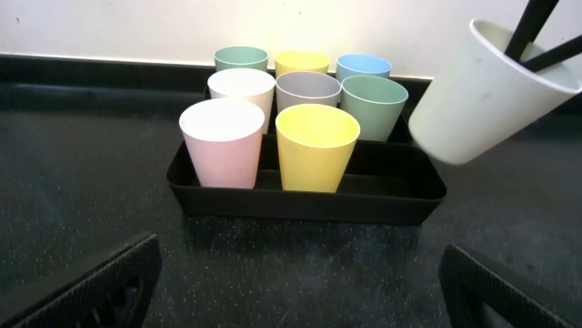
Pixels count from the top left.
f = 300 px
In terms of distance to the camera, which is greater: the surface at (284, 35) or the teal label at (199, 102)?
No teal label in view
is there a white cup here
Yes
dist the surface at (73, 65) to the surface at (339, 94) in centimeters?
42.5
